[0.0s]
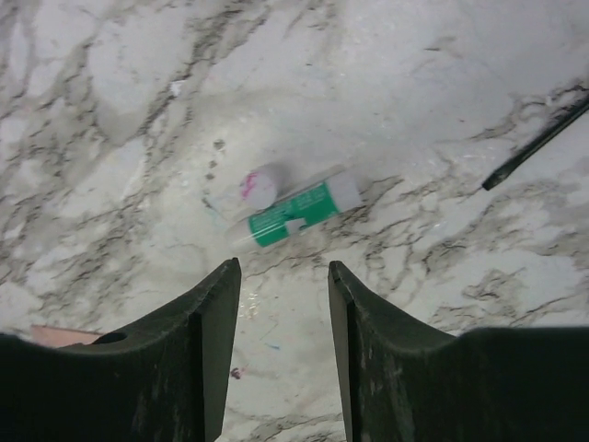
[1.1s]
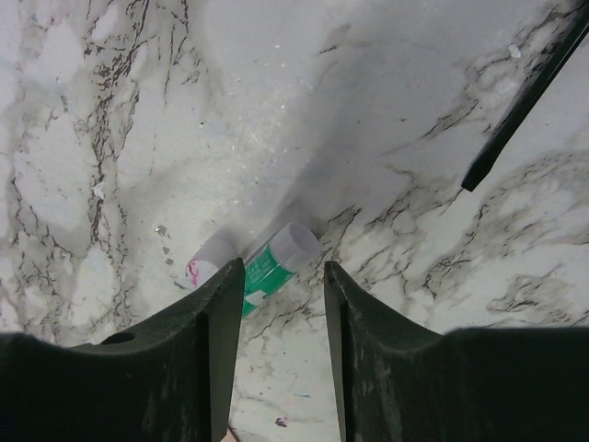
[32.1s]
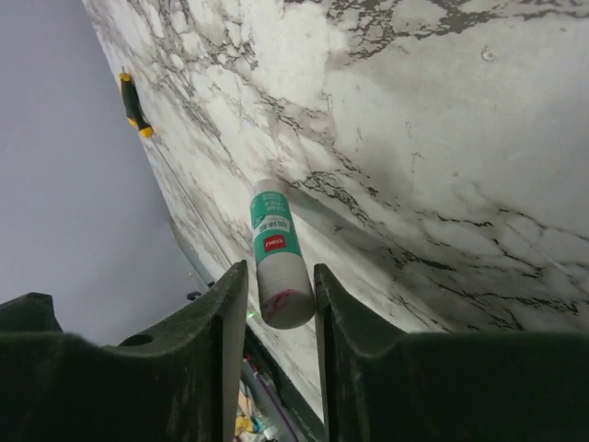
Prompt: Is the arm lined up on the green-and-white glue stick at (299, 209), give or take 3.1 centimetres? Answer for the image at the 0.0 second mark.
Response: yes

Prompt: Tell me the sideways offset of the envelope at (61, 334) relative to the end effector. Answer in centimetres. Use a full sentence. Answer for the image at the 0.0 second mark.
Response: I need to move sideways to line up with the envelope at (61, 334), and the move is 16.2 centimetres to the left.

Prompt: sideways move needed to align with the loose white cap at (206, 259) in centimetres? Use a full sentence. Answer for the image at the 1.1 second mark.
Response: The left/right gap between the gripper fingers and the loose white cap at (206, 259) measures 3.6 centimetres to the left.

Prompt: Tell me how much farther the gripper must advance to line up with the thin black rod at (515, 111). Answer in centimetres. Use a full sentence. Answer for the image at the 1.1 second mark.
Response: The approach-axis offset between the TCP and the thin black rod at (515, 111) is 3.1 centimetres.

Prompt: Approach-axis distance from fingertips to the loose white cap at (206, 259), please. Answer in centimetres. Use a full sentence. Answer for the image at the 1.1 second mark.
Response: The fingertips would come level with the loose white cap at (206, 259) after a forward move of 1.3 centimetres.

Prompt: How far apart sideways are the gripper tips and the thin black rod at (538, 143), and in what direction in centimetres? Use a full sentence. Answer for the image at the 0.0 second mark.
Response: Measured sideways from the fingers, the position of the thin black rod at (538, 143) is 12.8 centimetres to the right.

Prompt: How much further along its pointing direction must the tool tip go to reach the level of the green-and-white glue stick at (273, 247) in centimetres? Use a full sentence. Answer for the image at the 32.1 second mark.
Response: Depth-wise, along the approach, the green-and-white glue stick at (273, 247) lies in front of the fingers by 0.6 centimetres.

